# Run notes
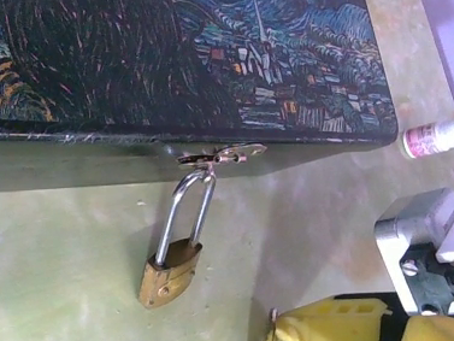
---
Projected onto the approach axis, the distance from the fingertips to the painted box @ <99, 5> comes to 7.2 cm.
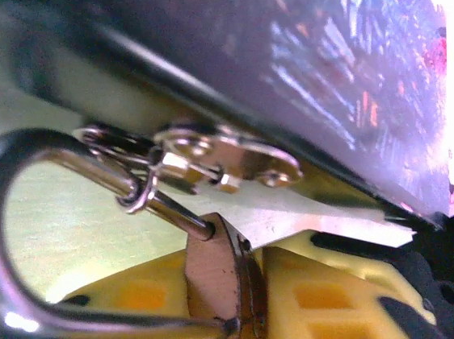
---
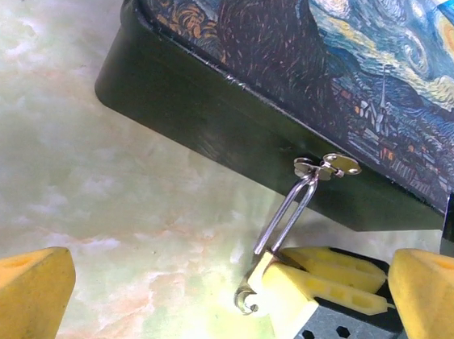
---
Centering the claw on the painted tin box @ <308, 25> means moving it 3.8 cm to the right and 4.8 cm up.
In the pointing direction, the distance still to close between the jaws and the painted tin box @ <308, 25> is 10.1 cm.
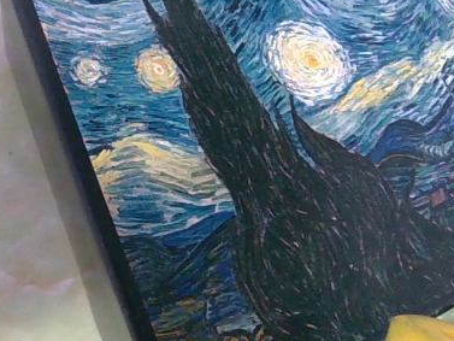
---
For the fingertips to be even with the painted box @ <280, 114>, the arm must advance 7.1 cm.
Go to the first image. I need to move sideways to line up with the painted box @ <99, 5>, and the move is 2.0 cm to the left.
